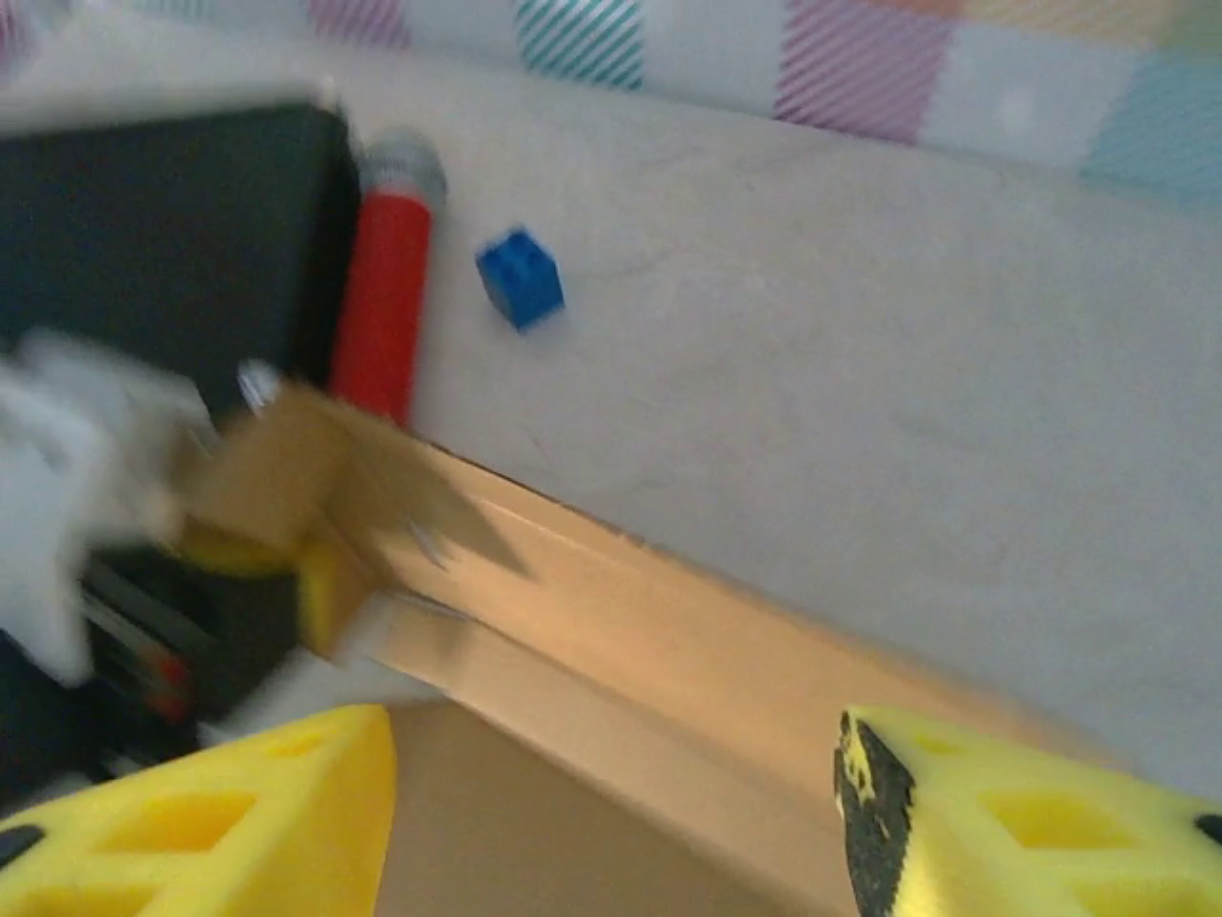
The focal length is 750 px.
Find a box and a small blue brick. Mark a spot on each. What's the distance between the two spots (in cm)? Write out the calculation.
Box: pixel (638, 768), depth ≈ 31.7 cm
Small blue brick: pixel (520, 272), depth ≈ 38.8 cm
Offset across the image ≈ 23.5 cm
Depth offset = 38.8 - 31.7 = 7.1 cm
Distance = √(offset across the image² + depth offset²) = √(23.5² + 7.1²) = 24.5 cm
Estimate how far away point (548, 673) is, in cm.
33.5
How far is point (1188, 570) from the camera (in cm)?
33.2
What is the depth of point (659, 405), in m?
0.392
